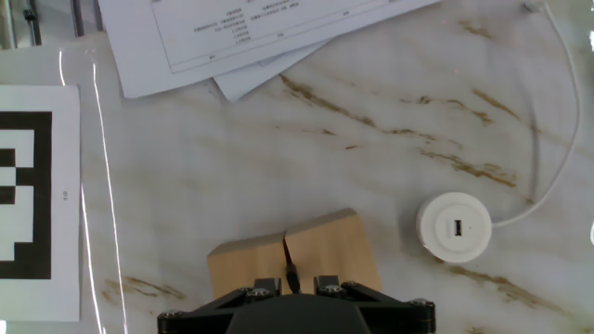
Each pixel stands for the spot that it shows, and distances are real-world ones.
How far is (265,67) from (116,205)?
183mm

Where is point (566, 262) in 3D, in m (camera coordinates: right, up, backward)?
(0.235, -0.079, -0.372)

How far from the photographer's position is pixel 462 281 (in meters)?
0.373

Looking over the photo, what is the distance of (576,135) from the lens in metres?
0.371

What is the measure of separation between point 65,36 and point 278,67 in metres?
0.195

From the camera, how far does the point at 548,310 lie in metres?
0.372

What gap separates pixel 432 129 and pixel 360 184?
3.18 inches

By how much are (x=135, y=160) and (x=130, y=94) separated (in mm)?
59

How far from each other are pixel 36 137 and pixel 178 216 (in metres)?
0.146

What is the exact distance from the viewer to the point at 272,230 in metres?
0.376

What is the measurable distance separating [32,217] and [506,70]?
44.4 centimetres

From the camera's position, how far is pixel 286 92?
0.377m

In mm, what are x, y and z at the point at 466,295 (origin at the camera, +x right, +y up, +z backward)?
(147, -109, -373)

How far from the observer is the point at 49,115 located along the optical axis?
379mm

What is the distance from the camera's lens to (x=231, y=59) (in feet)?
1.231

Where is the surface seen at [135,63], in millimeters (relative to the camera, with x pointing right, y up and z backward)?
(-147, 98, -376)

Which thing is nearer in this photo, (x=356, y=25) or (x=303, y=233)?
(x=303, y=233)

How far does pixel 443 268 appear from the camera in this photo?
374 millimetres

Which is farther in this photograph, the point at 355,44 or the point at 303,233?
the point at 355,44

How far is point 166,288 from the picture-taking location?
0.377m
